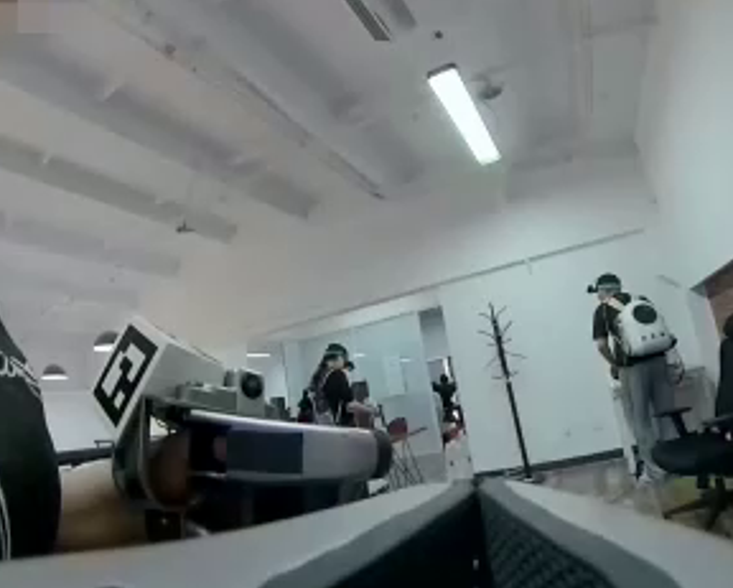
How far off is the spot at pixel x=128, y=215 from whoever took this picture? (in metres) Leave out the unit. 4.66
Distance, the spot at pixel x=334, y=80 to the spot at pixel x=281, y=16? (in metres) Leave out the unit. 0.70
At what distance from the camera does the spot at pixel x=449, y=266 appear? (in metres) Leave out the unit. 4.12
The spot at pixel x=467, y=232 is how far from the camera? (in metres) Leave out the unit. 4.06
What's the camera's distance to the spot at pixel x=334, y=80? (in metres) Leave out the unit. 2.93
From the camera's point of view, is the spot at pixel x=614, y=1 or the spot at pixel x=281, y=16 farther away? spot at pixel x=281, y=16
